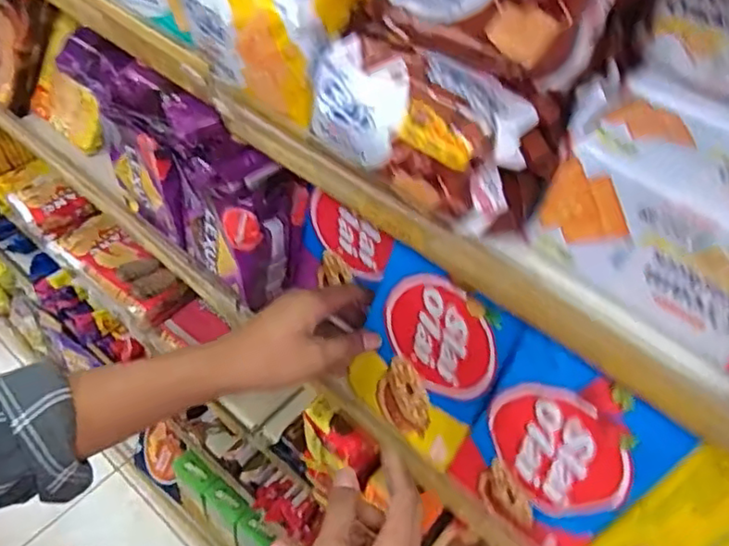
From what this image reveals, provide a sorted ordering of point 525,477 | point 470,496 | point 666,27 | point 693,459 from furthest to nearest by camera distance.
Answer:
1. point 470,496
2. point 525,477
3. point 693,459
4. point 666,27

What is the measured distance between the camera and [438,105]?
30.9 centimetres

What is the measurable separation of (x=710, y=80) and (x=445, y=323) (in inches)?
8.88

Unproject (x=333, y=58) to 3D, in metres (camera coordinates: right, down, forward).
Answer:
(-0.016, -0.114, 0.333)

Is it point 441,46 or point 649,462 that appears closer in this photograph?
point 441,46

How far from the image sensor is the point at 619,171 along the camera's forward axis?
28.6cm

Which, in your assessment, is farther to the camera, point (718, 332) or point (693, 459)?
point (693, 459)

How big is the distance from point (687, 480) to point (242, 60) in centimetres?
36.5

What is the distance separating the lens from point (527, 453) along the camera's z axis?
428 millimetres

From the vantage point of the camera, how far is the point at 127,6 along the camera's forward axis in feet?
1.489

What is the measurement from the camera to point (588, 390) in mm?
390

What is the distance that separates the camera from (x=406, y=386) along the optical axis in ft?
1.673

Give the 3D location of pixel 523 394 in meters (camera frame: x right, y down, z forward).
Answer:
(0.105, 0.080, 0.415)

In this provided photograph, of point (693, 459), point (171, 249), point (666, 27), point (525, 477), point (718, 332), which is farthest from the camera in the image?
point (171, 249)

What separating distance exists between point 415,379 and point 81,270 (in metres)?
0.558

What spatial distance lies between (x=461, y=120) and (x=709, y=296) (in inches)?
5.44

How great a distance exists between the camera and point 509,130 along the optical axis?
0.981ft

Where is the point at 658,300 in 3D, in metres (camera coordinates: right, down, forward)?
(0.140, 0.013, 0.302)

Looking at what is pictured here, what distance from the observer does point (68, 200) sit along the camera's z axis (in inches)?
36.21

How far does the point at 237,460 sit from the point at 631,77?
83.2cm

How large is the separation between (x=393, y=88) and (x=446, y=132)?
1.48 inches

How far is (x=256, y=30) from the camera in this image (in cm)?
34.3

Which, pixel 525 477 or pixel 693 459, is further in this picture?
pixel 525 477
